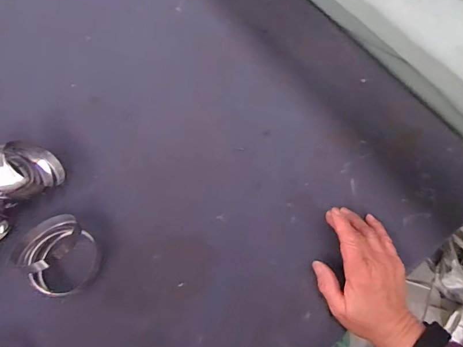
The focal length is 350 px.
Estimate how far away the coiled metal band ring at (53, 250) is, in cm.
39.3
